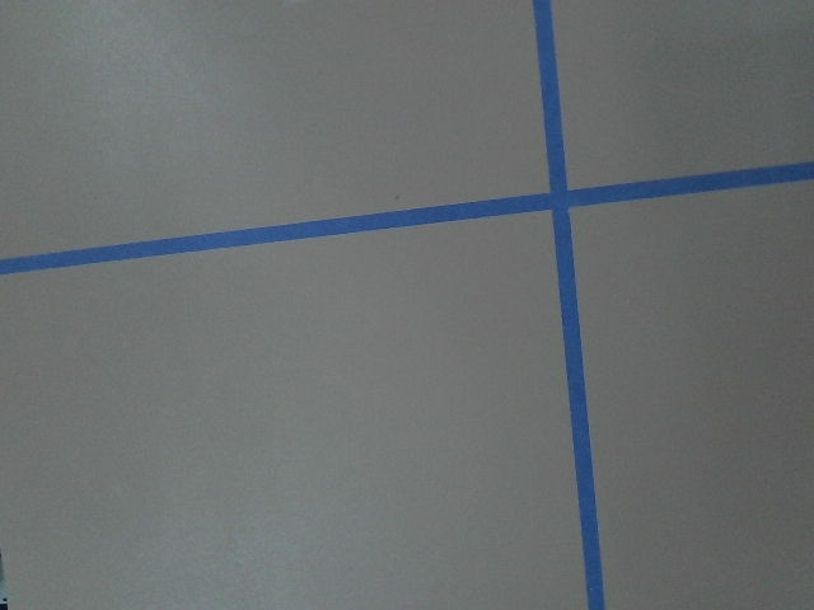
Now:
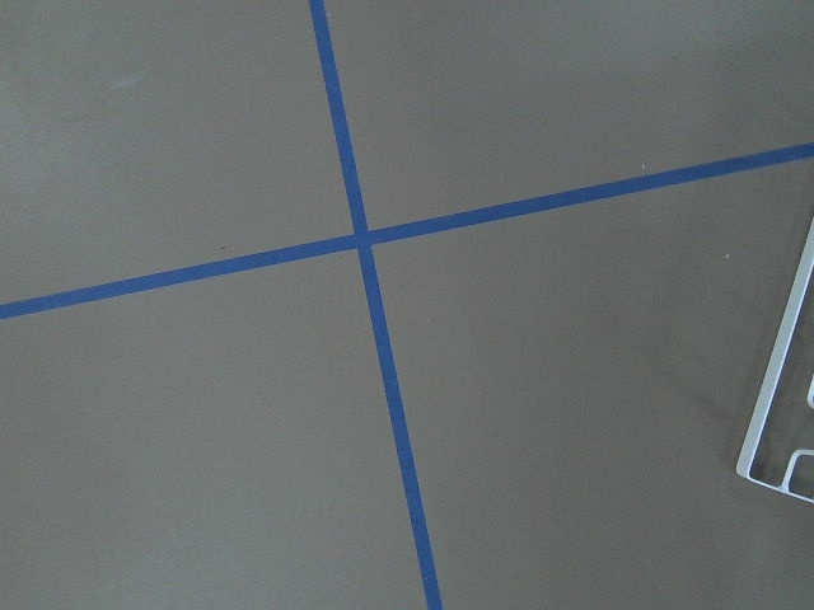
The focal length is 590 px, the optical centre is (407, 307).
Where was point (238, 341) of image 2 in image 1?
[404, 304]
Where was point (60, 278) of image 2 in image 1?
[214, 217]
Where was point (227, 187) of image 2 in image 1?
[406, 127]
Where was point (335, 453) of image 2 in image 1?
[501, 440]
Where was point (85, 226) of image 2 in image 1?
[246, 161]
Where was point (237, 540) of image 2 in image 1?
[383, 522]
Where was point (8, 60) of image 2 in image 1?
out of view
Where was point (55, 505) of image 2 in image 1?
[193, 460]
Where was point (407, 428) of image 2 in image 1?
[588, 423]
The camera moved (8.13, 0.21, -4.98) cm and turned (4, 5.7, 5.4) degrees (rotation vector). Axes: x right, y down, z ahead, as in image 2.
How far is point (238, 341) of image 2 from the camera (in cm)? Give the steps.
In image 1: (404, 304)
Lens distortion: small
Corrected for the turn = (404, 304) rotated by (-4, -5.7, -5.4) degrees = (347, 348)
Disparity in x = 347 - 238 = 109 px
Pixels from centre = 347 - 407 = -60 px
Depth = (focal length · move right - pixels from centre · move ahead) / disparity = (590 · 8.13 - (-60) · (-4.98)) / 109 = (4796.7 - 298.8) / 109 = 4497.9 / 109 = 41.3 cm
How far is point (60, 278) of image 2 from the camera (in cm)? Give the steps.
In image 1: (214, 217)
Lens distortion: small
Corrected for the turn = (214, 217) rotated by (-4, -5.7, -5.4) degrees = (142, 278)
Disparity in x = 142 - 60 = 82 px
Pixels from centre = 142 - 407 = -265 px
Depth = (focal length · move right - pixels from centre · move ahead) / disparity = (590 · 8.13 - (-265) · (-4.98)) / 82 = (4796.7 - 1319.7) / 82 = 3477 / 82 = 42.4 cm
